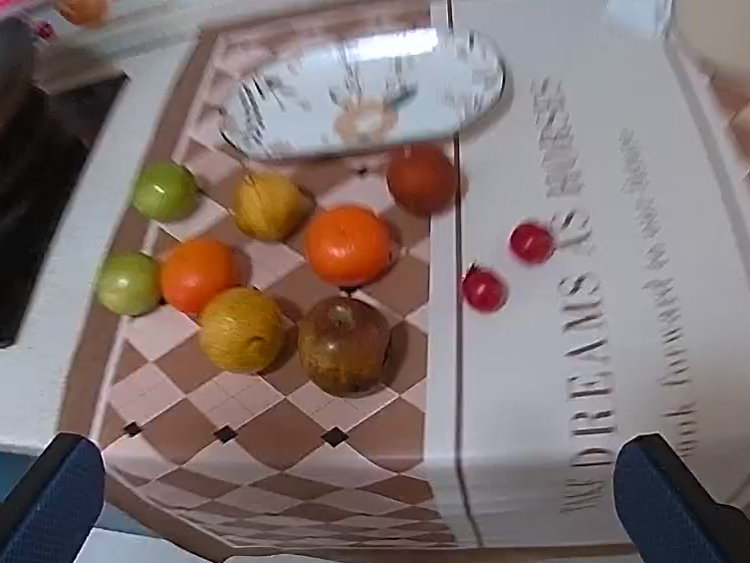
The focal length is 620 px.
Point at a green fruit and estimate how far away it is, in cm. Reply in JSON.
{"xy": [126, 284], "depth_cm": 49.8}
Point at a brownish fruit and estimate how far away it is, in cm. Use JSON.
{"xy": [343, 339], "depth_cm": 40.0}
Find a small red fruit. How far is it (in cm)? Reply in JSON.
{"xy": [481, 284], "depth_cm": 43.2}
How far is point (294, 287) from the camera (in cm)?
49.2
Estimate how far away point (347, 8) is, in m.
0.717
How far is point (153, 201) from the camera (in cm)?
54.9
